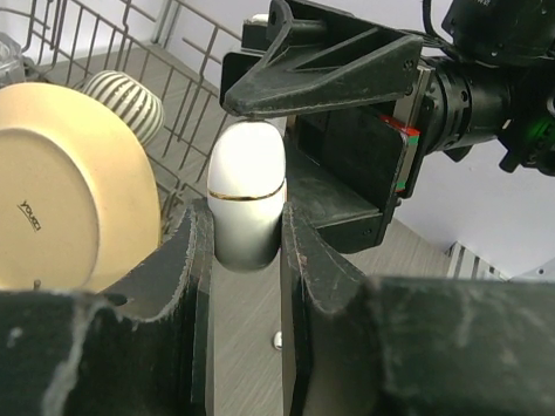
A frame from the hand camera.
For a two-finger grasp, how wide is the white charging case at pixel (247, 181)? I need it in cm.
about 2 cm

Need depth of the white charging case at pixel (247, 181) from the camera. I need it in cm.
about 13 cm

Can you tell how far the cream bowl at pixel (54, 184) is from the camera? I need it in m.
about 0.32 m

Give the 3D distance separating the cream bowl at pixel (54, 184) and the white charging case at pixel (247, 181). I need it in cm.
about 24 cm

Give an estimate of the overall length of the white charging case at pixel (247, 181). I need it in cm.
about 4 cm

